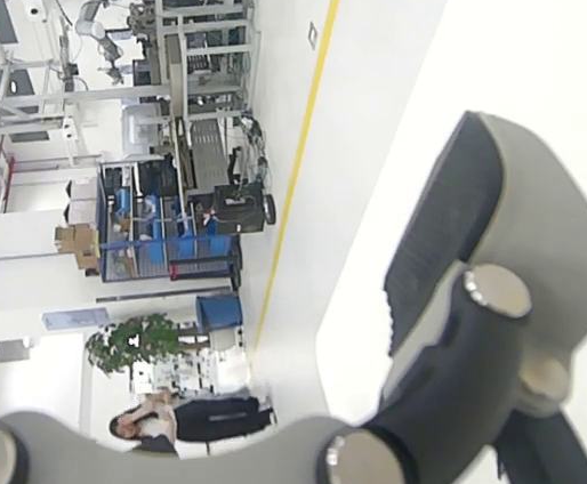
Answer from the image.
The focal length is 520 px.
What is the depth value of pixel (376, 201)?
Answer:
599 mm
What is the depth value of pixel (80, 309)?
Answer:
5385 mm
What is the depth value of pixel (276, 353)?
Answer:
4687 mm
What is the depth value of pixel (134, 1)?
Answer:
3915 mm
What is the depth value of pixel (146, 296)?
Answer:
5633 mm
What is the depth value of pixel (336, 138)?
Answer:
2708 mm
